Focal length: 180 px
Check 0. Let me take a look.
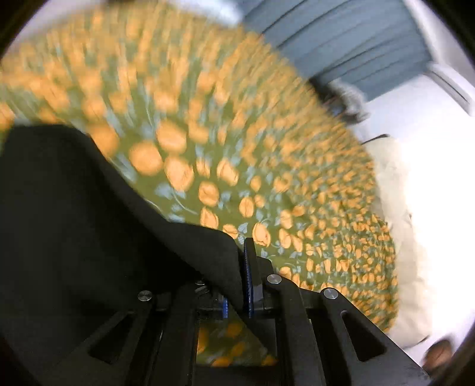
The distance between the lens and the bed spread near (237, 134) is 0.39 metres.
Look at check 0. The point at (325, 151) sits 0.81 metres from the camera.
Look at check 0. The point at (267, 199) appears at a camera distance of 0.38 metres.
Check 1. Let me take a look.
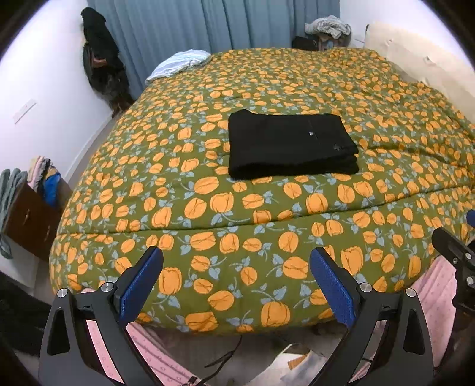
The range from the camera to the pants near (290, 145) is 0.40 metres.
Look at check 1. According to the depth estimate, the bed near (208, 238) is 0.32 metres from the camera.
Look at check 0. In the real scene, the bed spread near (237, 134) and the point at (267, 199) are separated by 0.16 metres, point to point.
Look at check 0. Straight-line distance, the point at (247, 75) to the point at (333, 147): 0.68 metres.
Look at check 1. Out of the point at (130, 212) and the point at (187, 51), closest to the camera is the point at (130, 212).
